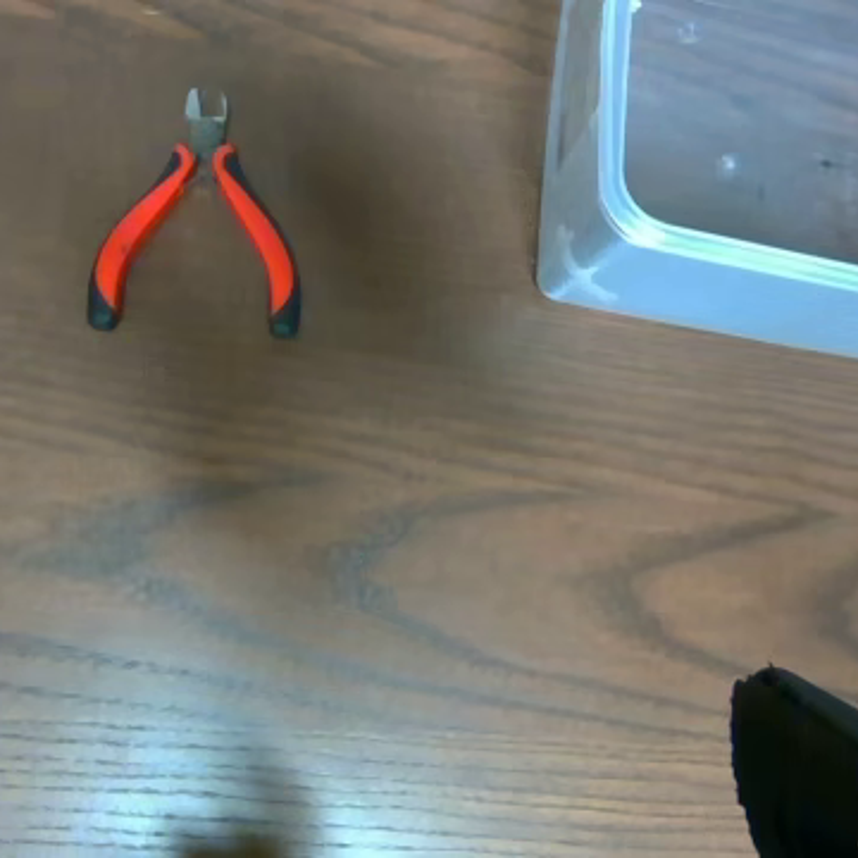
Determine if the end effector, advanced 10 cm along its pointing direction, would still be short of the pliers at column 208, row 146.
A: Yes
B: No
-> A: Yes
how far up or down should you move the gripper, in its own frame, to line up on the pliers at column 208, row 146?
A: up by 4 cm
B: down by 4 cm
-> A: up by 4 cm
Looking at the gripper, is the pliers at column 208, row 146 off to its left or its right?
A: right
B: left
-> B: left
